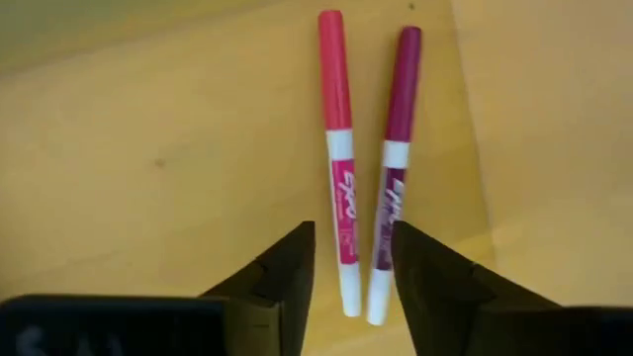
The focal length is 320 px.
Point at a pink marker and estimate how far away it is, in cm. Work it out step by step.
Pixel: (337, 112)
Endpoints: (329, 164), (354, 162)
Size in the image = √((354 - 329)² + (164 - 162)²) = 25 px
True size ≈ 1.1 cm
Depth = focal length × true size / size in the image = 320 × 1.1 / 25 = 14.1 cm
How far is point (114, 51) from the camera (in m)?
0.134
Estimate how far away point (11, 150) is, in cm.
13.5
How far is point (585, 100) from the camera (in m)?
0.165
